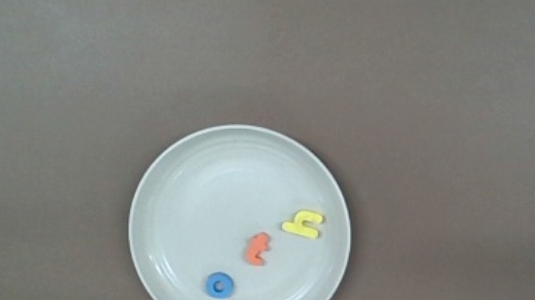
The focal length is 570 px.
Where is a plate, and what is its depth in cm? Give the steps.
Pixel: (241, 222)
Opposite edges: (129, 233), (349, 233)
Span in pixels = 349 - 129 = 220 px
True span: about 19.9 cm
Distance = focal length * true span / span in pixels = 570 * 19.9 / 220 = 51.6 cm
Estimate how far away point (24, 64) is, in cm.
50.7
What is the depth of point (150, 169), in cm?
49.8
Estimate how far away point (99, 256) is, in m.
0.54
